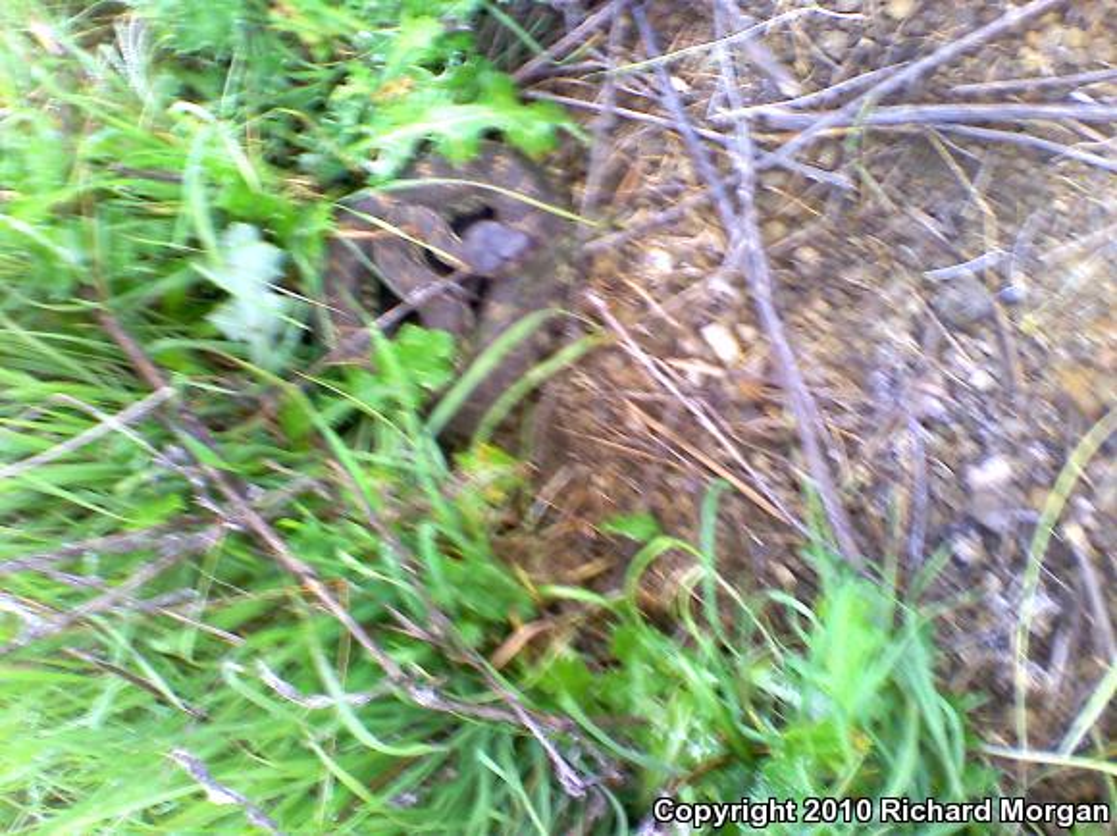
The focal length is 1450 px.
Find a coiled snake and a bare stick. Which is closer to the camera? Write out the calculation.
Coiled snake: at (455, 259), depth ≈ 119.7 cm
Bare stick: at (289, 557), depth ≈ 107.1 cm
Comparison: 107.1 < 119.7
Closer: bare stick
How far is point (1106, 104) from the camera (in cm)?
110.5
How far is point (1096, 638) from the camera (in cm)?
104.9
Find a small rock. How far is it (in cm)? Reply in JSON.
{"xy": [992, 492], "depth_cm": 108.0}
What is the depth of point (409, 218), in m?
1.200
